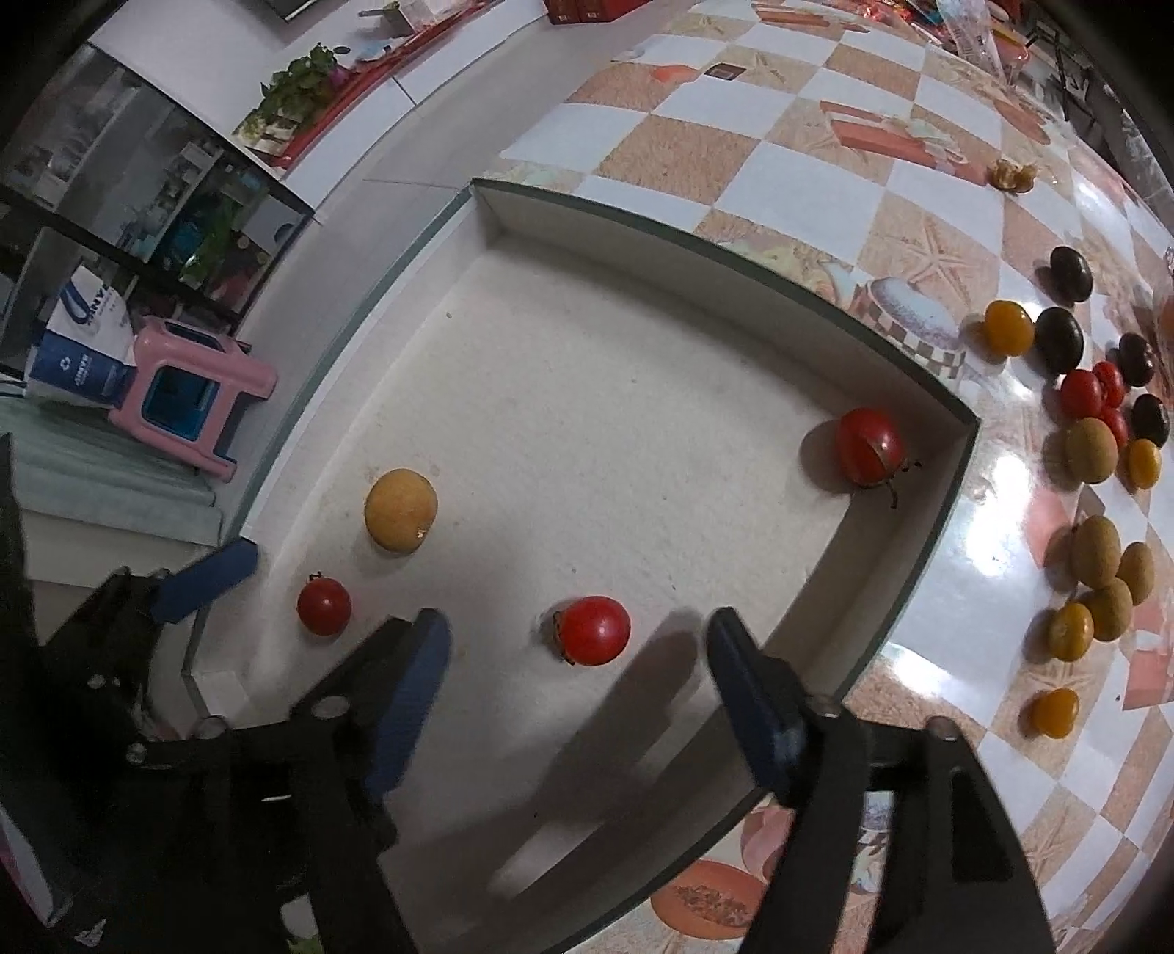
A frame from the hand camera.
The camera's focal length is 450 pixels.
### Hey, how wide's the red cherry tomato seen at (593, 630)? Reply in plain English.
The real width of the red cherry tomato seen at (593, 630) is roughly 2.1 cm.

### Which one is farther, camera-wise: the pink stool or the red cherry tomato seen at (593, 630)? Reply in plain English.
In terms of distance to the camera, between the pink stool and the red cherry tomato seen at (593, 630) the larger belongs to the pink stool.

